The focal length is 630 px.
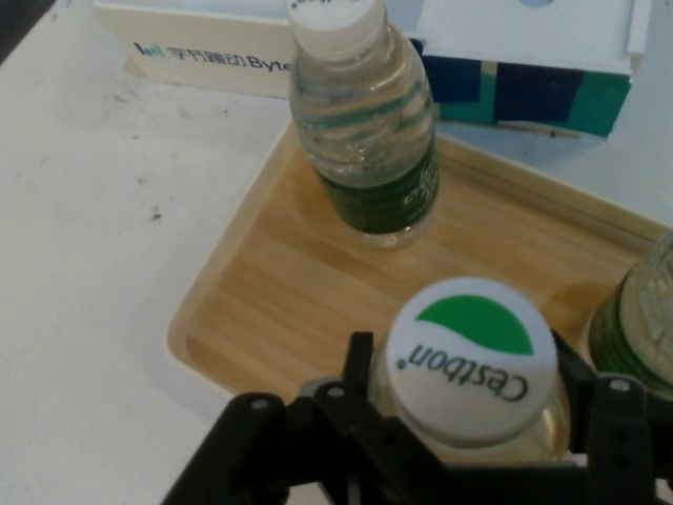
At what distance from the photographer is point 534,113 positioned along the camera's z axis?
362mm

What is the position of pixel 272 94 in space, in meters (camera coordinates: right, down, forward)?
(-0.042, -0.103, 0.418)

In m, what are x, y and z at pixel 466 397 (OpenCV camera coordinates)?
(0.029, 0.033, 0.144)

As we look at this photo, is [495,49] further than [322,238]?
No

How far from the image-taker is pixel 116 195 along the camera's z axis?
1.391 ft

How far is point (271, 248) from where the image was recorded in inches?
15.32

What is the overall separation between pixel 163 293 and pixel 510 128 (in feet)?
0.770

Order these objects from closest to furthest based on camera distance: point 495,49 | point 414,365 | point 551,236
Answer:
1. point 414,365
2. point 495,49
3. point 551,236

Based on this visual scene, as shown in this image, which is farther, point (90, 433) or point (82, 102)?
point (82, 102)

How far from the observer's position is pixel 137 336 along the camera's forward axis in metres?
0.391

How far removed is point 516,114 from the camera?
367 millimetres

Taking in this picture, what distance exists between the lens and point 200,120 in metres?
0.429

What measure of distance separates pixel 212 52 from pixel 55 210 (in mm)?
154

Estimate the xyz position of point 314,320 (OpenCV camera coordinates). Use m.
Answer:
(-0.013, 0.040, 0.370)

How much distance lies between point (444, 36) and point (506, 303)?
20.7cm

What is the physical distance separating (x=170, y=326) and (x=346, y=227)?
0.388 feet

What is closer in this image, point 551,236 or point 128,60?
point 551,236

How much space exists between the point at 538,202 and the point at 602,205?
0.033 metres

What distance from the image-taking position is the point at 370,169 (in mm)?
271

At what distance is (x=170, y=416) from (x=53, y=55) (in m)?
0.282

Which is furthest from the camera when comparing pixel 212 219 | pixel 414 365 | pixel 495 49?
pixel 212 219

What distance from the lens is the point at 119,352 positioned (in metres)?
0.390

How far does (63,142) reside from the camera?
445mm
